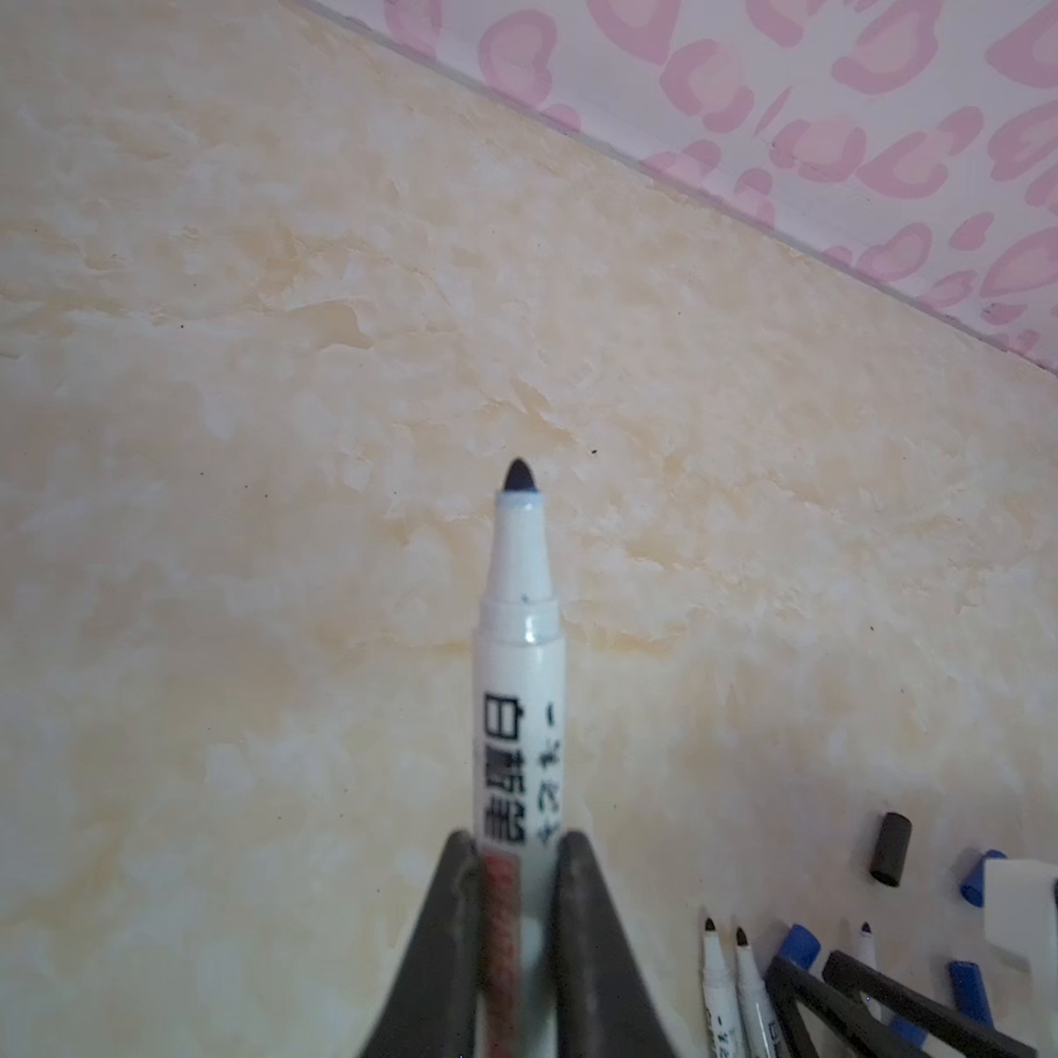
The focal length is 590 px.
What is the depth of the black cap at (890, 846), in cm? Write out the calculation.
Actual span ≈ 3.6 cm
Opposite edges: (882, 883), (899, 814)
Apparent span = √((899 - 882)² + (883 - 814)²) = 71 px
Distance = focal length · actual span / apparent span = 590 · 3.6 / 71 = 29.9 cm
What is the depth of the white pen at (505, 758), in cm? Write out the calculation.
Actual span ≈ 1.2 cm
Opposite edges: (473, 758), (562, 758)
Apparent span = 562 - 473 = 89 px
Distance = focal length · actual span / apparent span = 590 · 1.2 / 89 = 8.0 cm
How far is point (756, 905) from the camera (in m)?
0.29
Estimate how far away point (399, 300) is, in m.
0.33
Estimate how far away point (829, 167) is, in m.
0.49
